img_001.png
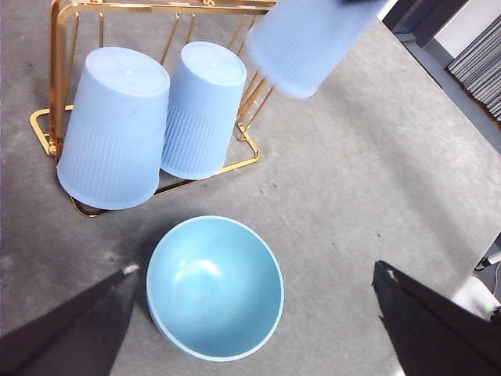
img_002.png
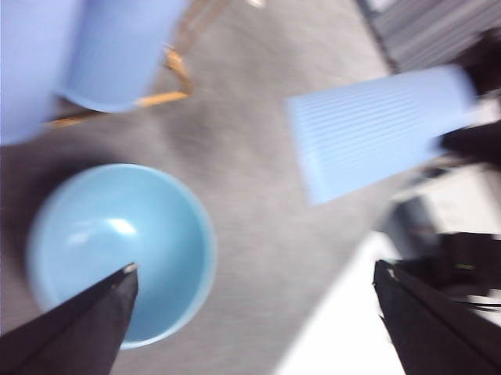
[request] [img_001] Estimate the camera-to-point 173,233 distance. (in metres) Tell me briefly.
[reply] Around 0.303 m.
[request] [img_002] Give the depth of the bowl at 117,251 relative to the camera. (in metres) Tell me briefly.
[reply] 0.273 m, roughly.
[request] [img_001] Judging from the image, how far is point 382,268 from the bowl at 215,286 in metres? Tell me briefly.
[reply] It comes to 0.250 m.
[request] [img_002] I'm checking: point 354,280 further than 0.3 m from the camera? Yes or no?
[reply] yes
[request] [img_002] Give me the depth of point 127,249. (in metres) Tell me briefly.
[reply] Depth: 0.278 m.
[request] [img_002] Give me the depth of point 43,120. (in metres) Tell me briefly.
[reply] The camera is 0.228 m from point 43,120.
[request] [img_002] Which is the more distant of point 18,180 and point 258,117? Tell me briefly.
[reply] Point 258,117, it's more distant.
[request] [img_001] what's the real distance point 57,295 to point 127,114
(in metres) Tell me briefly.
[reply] About 0.164 m apart.
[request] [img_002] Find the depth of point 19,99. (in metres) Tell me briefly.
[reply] Approximately 0.198 m.
